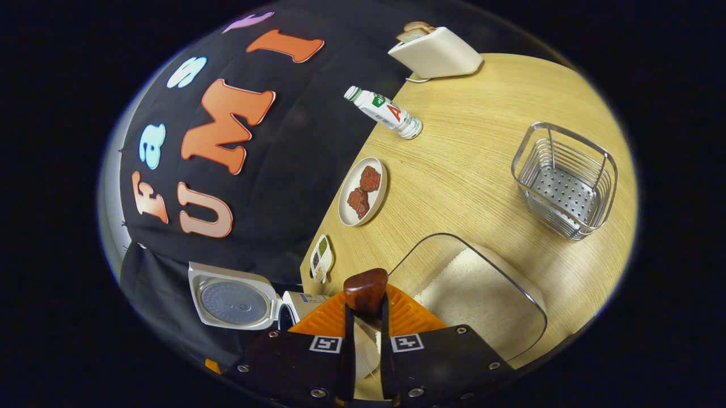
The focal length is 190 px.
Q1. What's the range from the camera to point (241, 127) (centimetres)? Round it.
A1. 50

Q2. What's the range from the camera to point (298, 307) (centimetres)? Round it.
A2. 30

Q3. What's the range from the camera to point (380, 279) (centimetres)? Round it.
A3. 11

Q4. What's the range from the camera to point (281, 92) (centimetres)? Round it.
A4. 49

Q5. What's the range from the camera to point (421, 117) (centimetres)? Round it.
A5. 39

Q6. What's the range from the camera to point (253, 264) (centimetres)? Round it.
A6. 90

